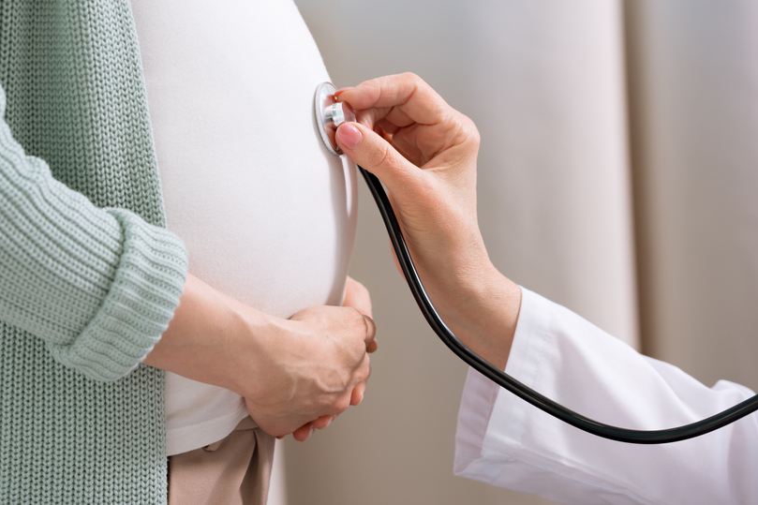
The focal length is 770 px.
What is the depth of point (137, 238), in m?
0.346
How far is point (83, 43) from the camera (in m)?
0.374
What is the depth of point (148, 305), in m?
0.342
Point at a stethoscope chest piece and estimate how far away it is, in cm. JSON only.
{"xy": [330, 115], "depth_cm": 47.0}
